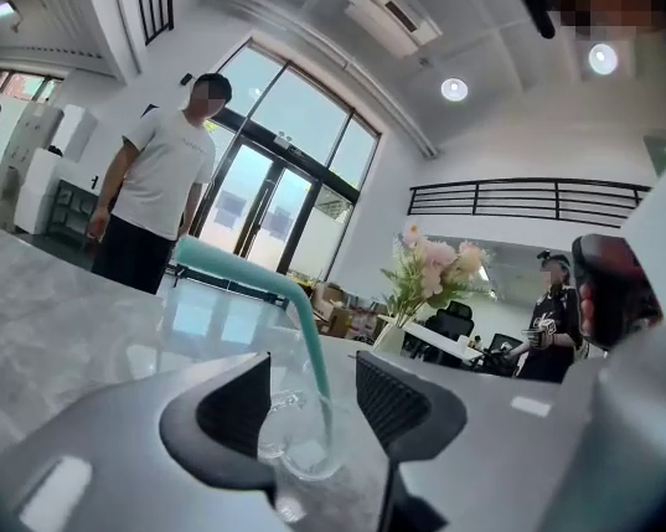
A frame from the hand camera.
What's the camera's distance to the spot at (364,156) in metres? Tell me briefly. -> I'd estimate 3.93 metres.
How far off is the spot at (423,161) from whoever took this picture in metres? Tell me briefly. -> About 4.47 metres.
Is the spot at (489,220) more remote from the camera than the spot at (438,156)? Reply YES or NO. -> NO
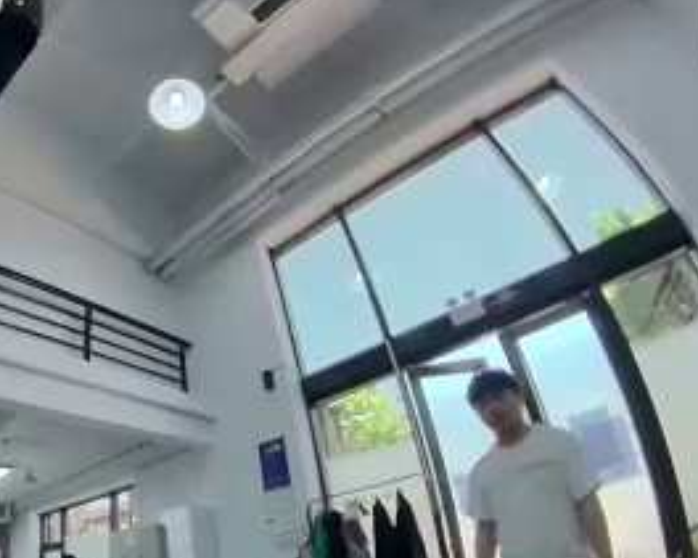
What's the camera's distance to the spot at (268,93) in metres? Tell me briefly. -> I'd estimate 4.82 metres.
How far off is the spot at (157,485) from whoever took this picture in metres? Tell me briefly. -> About 3.72 metres.
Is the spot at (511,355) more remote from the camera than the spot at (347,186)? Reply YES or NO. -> NO
